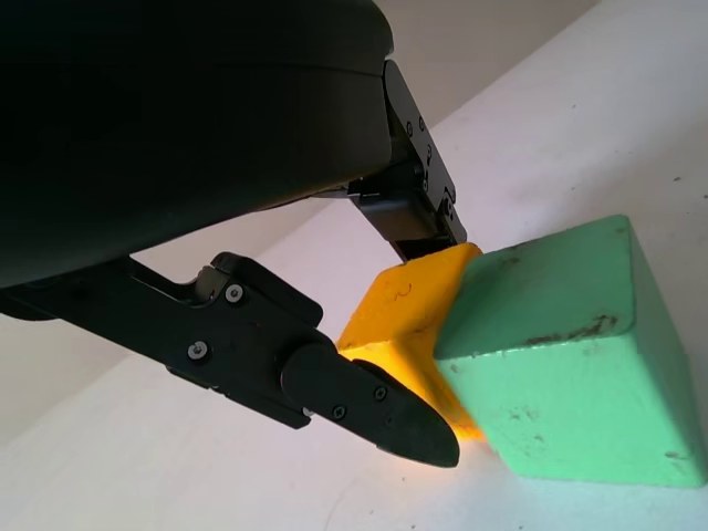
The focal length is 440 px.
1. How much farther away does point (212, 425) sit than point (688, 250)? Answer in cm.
10.5 centimetres
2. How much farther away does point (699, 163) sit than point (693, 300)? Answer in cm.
4.7 centimetres
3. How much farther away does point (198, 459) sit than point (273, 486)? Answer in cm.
5.5 centimetres
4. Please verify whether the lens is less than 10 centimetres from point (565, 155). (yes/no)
no
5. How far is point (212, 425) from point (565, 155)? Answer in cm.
27.6 centimetres
